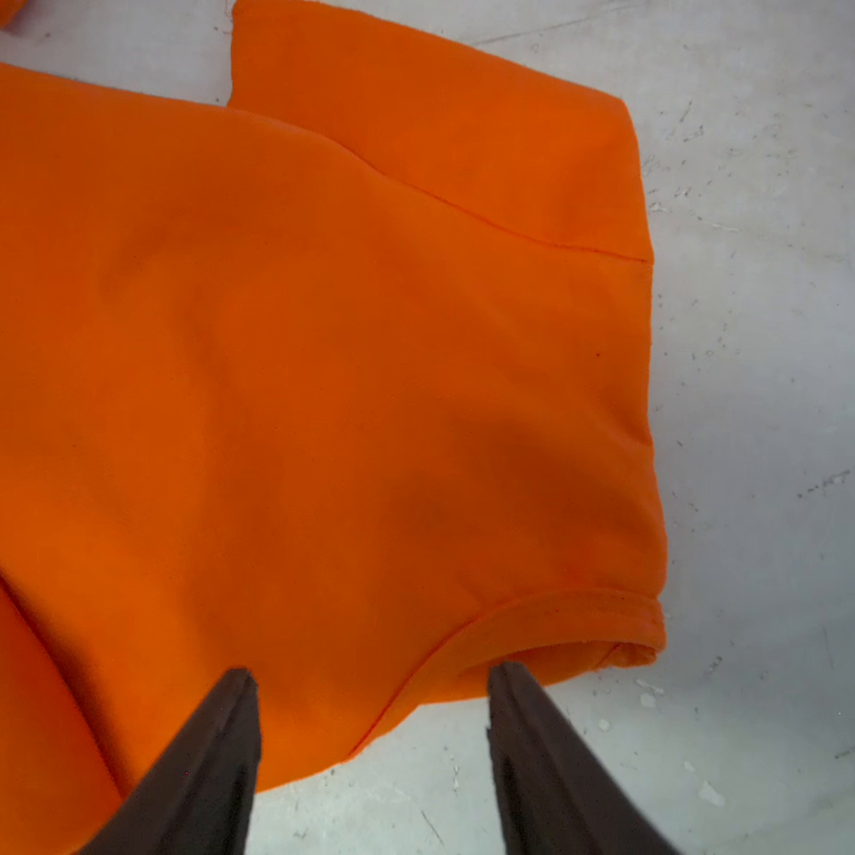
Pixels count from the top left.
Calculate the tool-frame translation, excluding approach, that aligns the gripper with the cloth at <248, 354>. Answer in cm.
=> left: 4.1 cm / up: 3.6 cm
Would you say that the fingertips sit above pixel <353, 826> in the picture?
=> yes
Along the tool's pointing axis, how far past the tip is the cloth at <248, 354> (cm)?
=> 8.4 cm
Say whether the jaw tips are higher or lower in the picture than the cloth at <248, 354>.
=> lower
